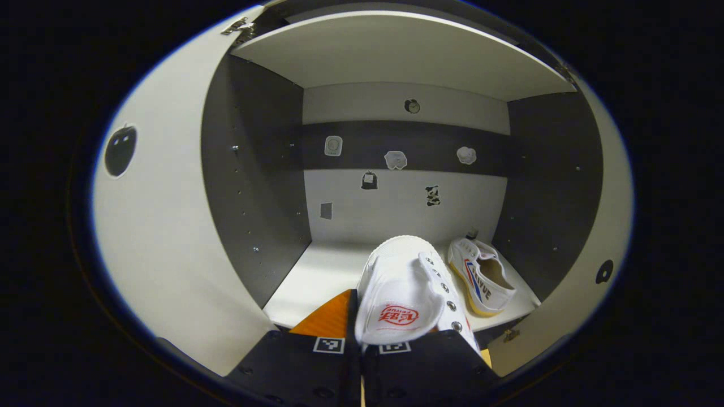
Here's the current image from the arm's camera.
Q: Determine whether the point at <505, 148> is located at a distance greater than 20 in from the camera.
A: no
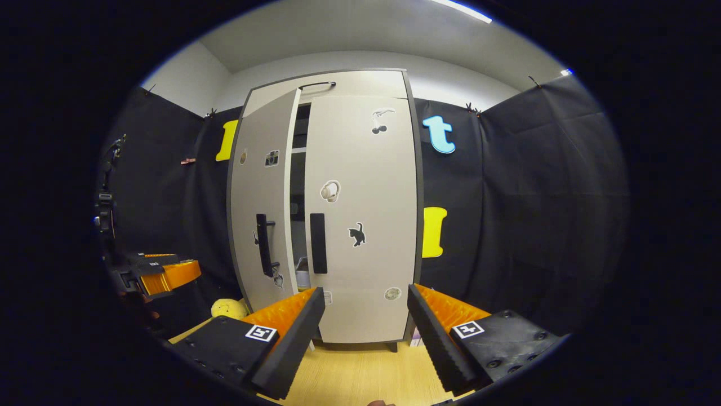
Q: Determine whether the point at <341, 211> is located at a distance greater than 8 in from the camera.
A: yes
